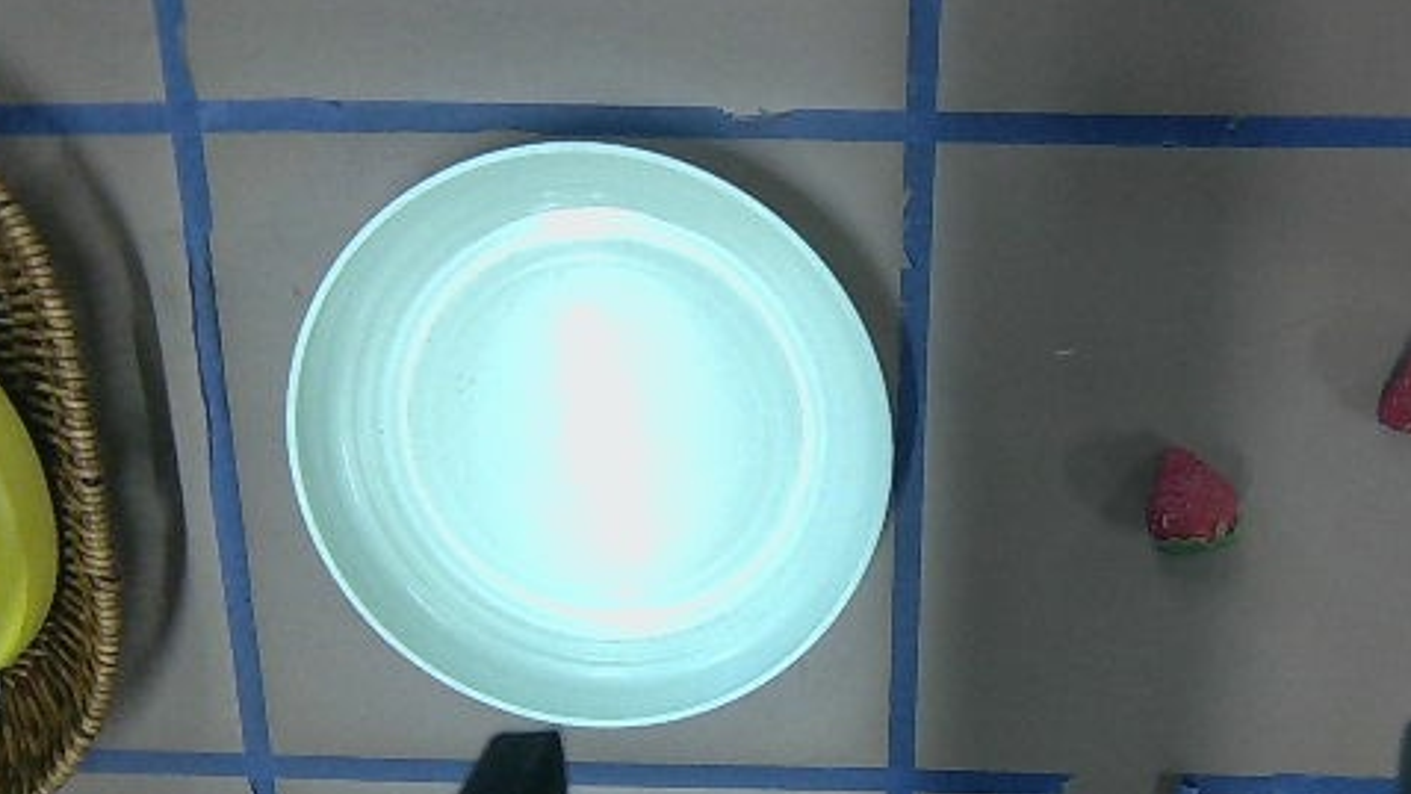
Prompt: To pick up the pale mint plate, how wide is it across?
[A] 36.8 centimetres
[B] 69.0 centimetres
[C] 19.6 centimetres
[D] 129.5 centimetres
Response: C

